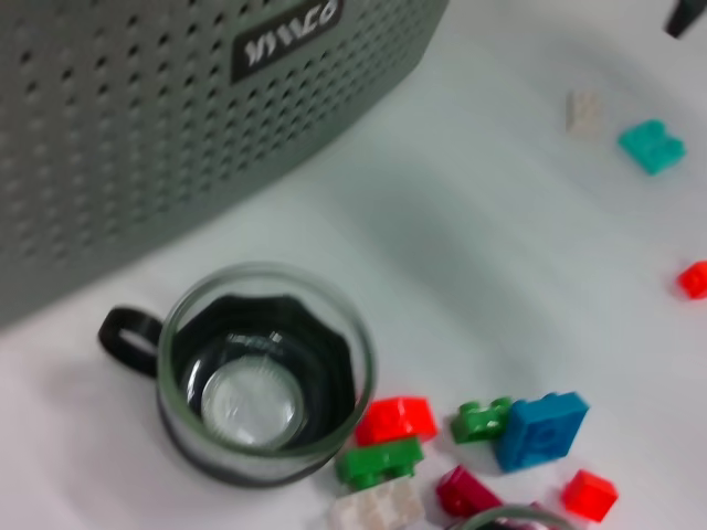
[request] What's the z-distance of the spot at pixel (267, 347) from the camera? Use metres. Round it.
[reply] Depth: 0.27 metres.
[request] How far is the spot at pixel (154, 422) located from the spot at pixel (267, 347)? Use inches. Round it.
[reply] It's about 2 inches.
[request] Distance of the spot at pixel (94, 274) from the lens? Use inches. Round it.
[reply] The depth is 10 inches.
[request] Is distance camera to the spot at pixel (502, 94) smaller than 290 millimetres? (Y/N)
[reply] N
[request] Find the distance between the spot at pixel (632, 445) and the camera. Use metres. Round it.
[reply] 0.30 metres.
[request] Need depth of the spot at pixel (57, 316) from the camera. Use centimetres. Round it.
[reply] Approximately 27 centimetres.
